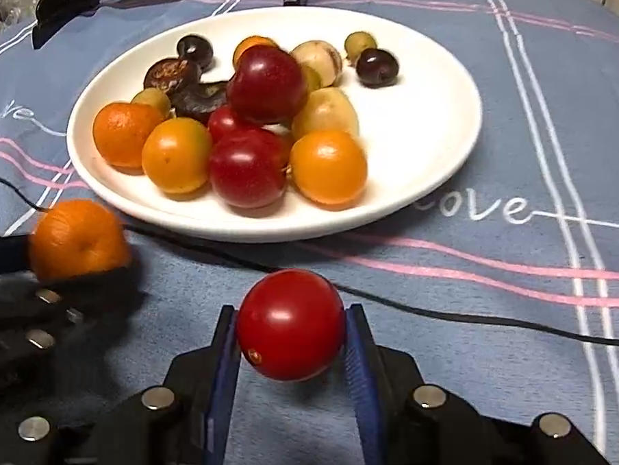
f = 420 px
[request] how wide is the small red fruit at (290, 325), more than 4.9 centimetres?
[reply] No.
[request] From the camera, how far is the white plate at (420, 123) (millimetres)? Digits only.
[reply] 247
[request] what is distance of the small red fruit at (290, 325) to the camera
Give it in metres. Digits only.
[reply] 0.109
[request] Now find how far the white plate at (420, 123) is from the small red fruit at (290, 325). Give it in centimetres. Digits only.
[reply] 18.0
